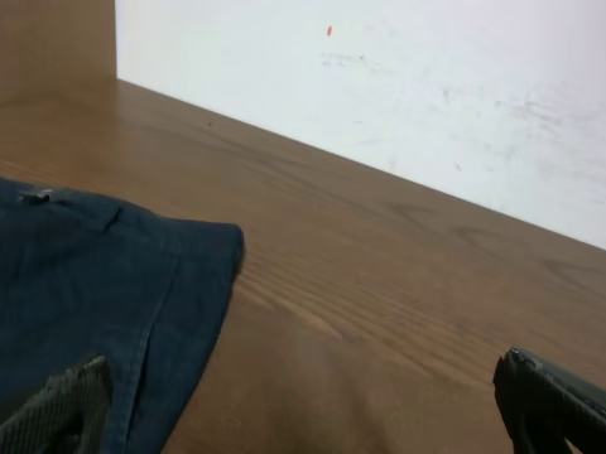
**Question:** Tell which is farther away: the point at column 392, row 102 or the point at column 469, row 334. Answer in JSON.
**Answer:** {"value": "point at column 392, row 102"}

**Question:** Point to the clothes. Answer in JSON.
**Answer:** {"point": [11, 290]}

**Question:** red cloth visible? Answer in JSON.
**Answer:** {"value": false}

